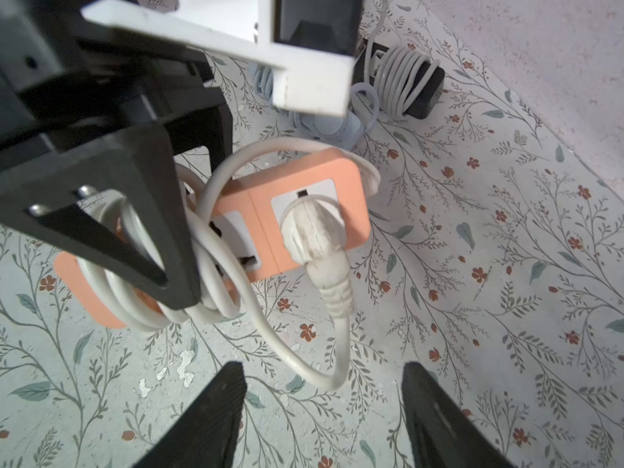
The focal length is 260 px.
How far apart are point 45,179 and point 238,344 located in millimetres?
220

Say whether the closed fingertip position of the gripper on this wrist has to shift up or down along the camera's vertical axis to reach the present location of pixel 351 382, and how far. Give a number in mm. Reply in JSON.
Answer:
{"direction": "down", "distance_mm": 86}

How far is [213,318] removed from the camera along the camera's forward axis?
5.33 inches

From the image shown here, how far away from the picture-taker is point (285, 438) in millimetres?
241

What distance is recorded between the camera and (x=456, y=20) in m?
0.441

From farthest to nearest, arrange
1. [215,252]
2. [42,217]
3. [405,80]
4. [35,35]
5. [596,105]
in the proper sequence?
[596,105], [405,80], [215,252], [42,217], [35,35]

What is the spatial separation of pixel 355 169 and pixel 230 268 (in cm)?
7.5

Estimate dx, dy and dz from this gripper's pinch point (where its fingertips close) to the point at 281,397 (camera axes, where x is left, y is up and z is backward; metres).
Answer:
(0.033, -0.095, -0.155)

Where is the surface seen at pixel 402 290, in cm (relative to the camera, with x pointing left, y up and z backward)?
(-10.0, -5.8, -28.5)

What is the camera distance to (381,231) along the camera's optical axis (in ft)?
1.010

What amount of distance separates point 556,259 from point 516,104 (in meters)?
0.225

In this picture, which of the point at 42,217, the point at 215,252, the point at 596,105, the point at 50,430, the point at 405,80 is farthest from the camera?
the point at 596,105

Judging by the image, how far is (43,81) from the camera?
0.072 metres

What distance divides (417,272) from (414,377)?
0.224 meters

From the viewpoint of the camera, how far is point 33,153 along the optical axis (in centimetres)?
8.0

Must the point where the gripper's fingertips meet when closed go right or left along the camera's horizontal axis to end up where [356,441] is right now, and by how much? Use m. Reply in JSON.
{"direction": "right", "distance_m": 0.036}

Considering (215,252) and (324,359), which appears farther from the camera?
(324,359)

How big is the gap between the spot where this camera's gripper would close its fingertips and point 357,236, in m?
0.072

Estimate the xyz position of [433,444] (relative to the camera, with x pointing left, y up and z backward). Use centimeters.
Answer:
(-3.5, -5.7, -7.5)

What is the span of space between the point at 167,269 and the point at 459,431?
4.31 inches

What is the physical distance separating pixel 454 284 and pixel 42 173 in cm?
32.4

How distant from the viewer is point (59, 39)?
7.1 centimetres

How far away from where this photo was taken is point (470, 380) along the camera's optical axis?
256 mm

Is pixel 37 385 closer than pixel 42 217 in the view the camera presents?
No

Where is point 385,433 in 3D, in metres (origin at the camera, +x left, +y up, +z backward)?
(-0.069, -0.171, -0.242)

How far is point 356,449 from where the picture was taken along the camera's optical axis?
23.8 centimetres
